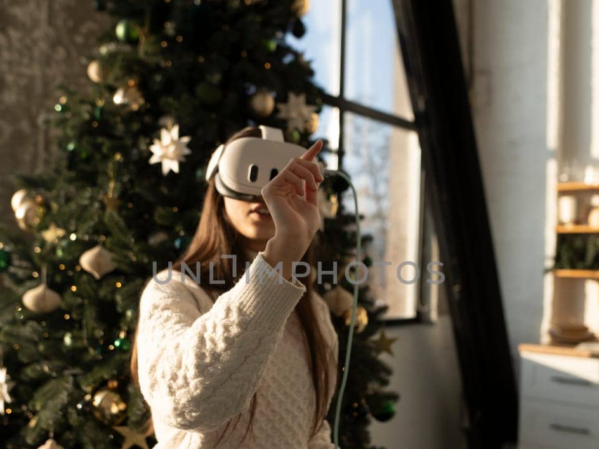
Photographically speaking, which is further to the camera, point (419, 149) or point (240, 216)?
point (419, 149)

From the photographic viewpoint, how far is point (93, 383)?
163cm

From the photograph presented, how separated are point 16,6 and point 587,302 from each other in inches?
130

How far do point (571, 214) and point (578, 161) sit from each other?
1.12ft

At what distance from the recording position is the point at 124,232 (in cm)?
170

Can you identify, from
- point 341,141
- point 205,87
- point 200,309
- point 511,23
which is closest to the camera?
point 200,309

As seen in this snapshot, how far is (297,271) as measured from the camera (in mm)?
1049

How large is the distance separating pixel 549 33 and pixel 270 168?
3.68 m

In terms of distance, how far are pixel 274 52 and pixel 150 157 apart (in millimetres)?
447

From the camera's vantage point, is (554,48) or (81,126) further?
(554,48)

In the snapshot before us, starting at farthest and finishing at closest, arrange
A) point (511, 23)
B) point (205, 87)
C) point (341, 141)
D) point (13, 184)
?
point (511, 23), point (341, 141), point (13, 184), point (205, 87)

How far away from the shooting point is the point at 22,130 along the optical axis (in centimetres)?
232

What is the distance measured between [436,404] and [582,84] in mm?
2067

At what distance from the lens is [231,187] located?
0.98m

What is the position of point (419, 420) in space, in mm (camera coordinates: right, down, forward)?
(679, 1116, 3883)

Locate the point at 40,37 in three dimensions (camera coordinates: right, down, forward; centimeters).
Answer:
(-87, -62, 236)

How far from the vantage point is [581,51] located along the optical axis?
4154 millimetres

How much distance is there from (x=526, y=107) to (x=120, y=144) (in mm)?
3064

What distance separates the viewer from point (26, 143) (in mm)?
2327

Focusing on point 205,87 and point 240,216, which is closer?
point 240,216

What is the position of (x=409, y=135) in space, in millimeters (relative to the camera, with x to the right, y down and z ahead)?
(663, -533, 4231)

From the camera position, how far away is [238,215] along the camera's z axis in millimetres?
1013

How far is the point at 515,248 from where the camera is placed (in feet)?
13.7
